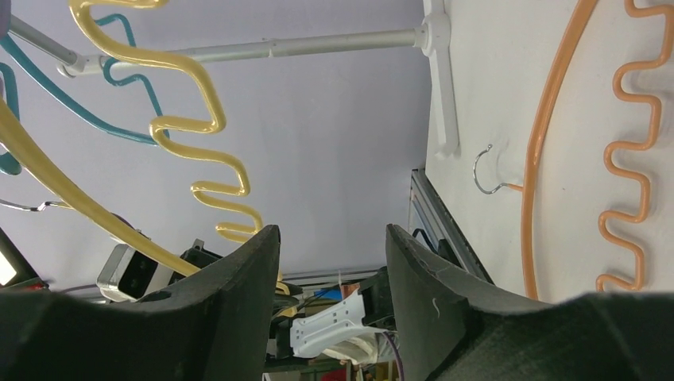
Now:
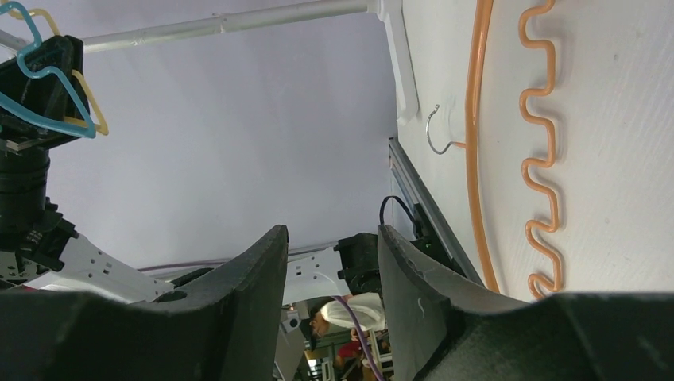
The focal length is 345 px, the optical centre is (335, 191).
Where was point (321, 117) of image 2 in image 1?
[348, 143]
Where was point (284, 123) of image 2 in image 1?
[311, 146]
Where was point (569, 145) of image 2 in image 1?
[668, 203]
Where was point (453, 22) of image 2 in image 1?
[516, 66]
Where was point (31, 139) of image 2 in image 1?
moved
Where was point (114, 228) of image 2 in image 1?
hidden
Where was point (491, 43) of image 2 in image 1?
[567, 91]
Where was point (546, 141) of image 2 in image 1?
[637, 196]
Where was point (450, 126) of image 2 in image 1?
[498, 167]
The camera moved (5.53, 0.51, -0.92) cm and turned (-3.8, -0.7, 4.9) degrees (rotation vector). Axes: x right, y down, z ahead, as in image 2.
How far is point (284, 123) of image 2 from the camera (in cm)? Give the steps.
Same point in image 1: (311, 146)
Lens distortion: small
Corrected for the turn = (311, 146) rotated by (3.8, 0.7, -4.9) degrees = (310, 125)
Shift in x = 310 − 284 = 26 px
Pixels from centre = 310 − 335 = -25 px
Depth = (focal length × move right − pixels from centre × move ahead) / shift = (345 × 5.53 − (-25) × (-0.92)) / 26 = (1907.85 − 23) / 26 = 1884.85 / 26 = 72.5 cm
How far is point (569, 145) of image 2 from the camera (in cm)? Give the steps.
Same point in image 1: (668, 203)
Lens distortion: small
Corrected for the turn = (668, 203) rotated by (3.8, 0.7, -4.9) degrees = (676, 151)
Shift in x = 676 − 569 = 107 px
Pixels from centre = 676 − 335 = 341 px
Depth = (focal length × move right − pixels from centre × move ahead) / shift = (345 × 5.53 − 341 × (-0.92)) / 107 = (1907.85 − (-313.72)) / 107 = 2221.57 / 107 = 20.8 cm
